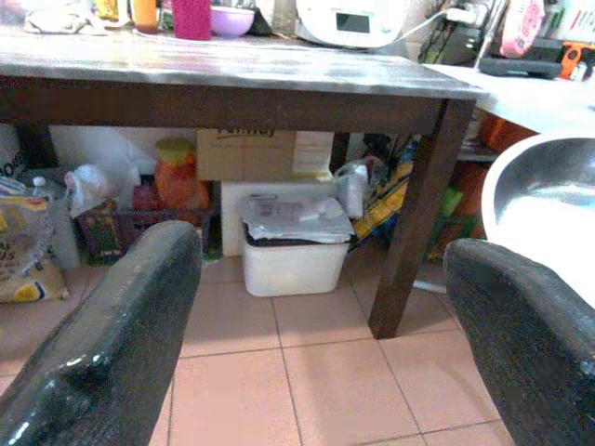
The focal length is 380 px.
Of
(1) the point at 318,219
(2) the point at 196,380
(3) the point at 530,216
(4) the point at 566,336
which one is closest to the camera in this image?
(4) the point at 566,336

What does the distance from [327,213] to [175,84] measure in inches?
24.74

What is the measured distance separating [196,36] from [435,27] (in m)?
0.77

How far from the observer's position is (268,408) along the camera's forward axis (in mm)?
887

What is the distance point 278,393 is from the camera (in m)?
0.92

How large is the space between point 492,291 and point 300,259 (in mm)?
1021

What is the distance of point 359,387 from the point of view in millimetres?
950

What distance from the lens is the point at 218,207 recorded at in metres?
1.28

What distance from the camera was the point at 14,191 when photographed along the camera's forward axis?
0.97 metres

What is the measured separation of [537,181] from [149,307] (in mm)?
219

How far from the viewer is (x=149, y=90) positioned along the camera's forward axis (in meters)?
0.60

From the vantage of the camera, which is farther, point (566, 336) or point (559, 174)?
point (559, 174)

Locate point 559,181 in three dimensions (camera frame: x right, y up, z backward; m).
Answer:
(0.148, 0.023, -0.213)

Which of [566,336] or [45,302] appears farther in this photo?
[45,302]

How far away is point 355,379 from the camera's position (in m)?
0.97

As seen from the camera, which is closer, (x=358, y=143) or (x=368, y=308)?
(x=368, y=308)

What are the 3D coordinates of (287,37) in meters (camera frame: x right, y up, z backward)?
(-0.035, 0.525, -1.062)

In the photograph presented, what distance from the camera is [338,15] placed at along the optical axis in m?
0.94

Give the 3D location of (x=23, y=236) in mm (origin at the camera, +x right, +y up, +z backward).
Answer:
(-735, -37, -994)

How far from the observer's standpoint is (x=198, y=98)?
2.028ft

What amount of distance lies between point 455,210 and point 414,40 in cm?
60.3

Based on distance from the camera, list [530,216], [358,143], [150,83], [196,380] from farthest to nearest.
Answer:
[358,143] → [196,380] → [150,83] → [530,216]

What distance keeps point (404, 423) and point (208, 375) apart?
0.49 m
